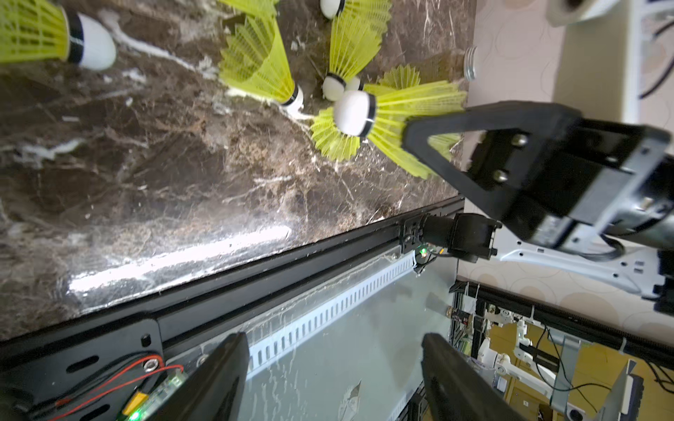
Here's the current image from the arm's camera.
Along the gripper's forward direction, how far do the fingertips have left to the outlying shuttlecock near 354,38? 10.1 inches
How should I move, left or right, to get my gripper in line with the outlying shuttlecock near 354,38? right
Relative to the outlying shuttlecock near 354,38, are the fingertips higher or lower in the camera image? lower
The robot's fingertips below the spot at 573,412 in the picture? no
